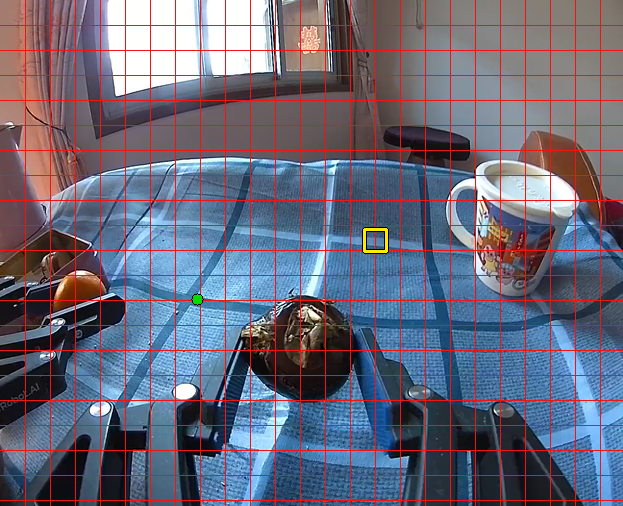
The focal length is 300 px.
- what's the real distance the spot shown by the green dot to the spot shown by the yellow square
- About 7.0 inches
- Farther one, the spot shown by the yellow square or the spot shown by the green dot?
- The spot shown by the yellow square
